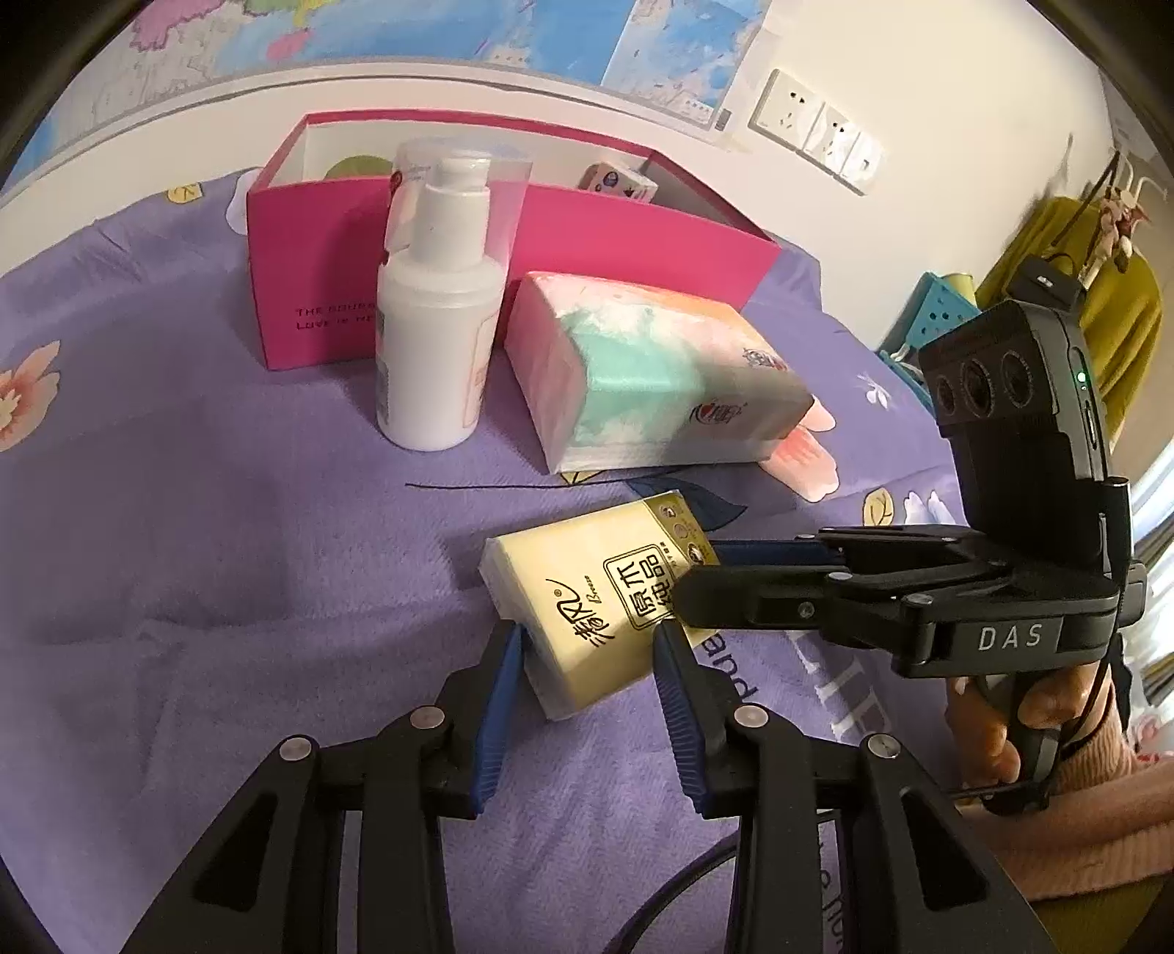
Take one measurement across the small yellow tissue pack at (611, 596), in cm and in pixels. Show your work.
True size ≈ 5.2 cm
Opposite edges: (575, 516), (648, 675)
Apparent size = √((648 − 575)² + (675 − 516)²) = 175 px
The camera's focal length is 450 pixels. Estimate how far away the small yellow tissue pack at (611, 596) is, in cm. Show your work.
Distance from the camera = focal length × true size / apparent size = 450 × 5.2 / 175 = 13.4 cm
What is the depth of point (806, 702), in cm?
15.8
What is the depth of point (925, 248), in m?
0.56
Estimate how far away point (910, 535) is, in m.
0.15
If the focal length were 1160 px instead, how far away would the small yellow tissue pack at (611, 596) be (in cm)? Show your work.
Distance from the camera = focal length × true size / apparent size = 1160 × 5.2 / 175 = 34.5 cm
